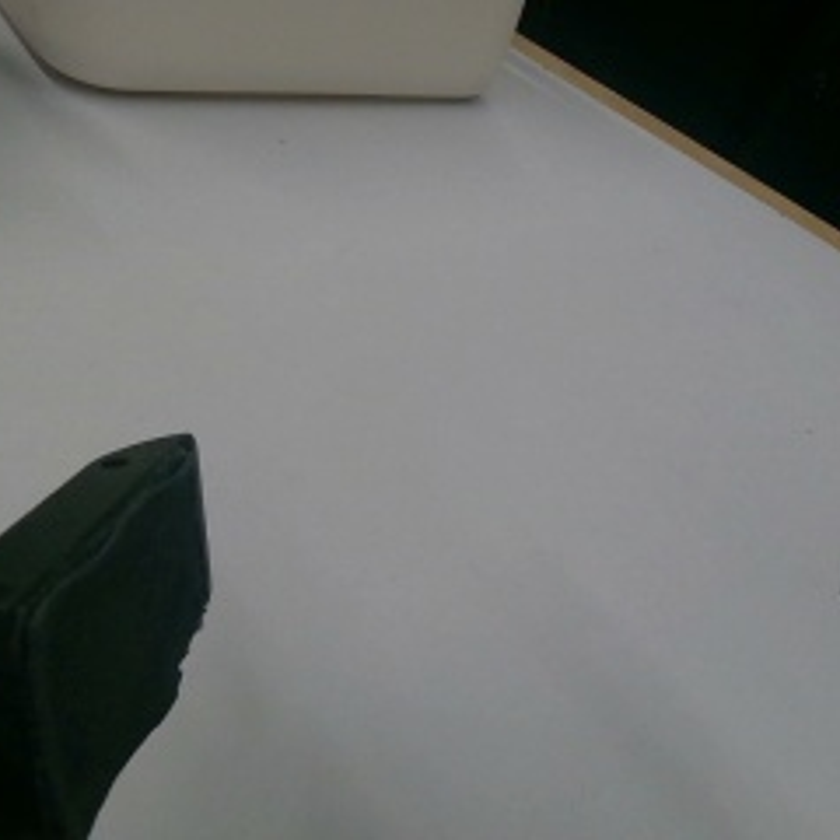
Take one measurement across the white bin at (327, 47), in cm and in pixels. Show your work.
True size ~ 22.4 cm
Opposite edges: (33, 49), (502, 49)
Size in pixels = 502 - 33 = 469 px
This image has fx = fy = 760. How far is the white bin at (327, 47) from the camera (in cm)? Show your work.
Distance = focal length * true size / size in pixels = 760 * 22.4 / 469 = 36.3 cm
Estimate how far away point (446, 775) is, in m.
0.147
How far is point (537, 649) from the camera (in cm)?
17.4
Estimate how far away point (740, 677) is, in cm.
18.4
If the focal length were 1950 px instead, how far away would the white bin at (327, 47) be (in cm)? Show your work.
Distance = focal length * true size / size in pixels = 1950 * 22.4 / 469 = 93.1 cm
